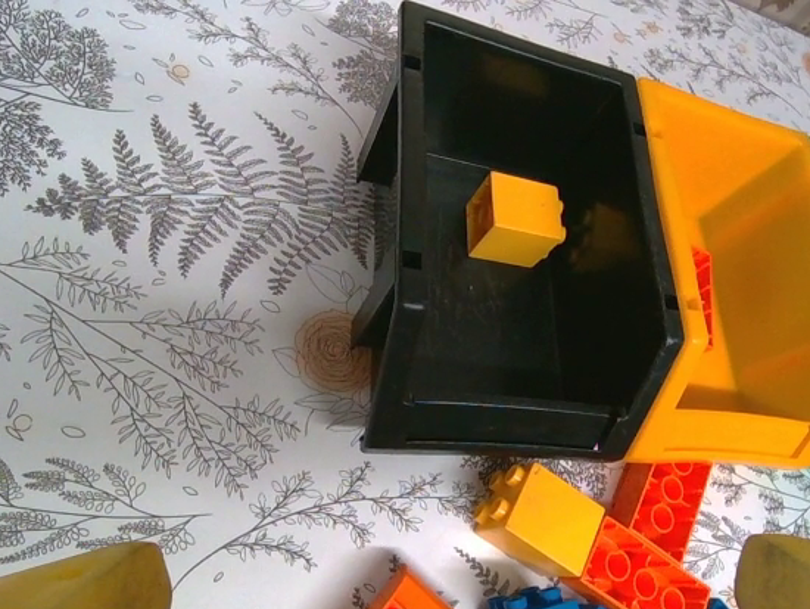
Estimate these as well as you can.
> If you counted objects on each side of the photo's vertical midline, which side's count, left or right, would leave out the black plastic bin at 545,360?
left
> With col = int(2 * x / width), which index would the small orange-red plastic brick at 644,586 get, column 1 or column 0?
column 1
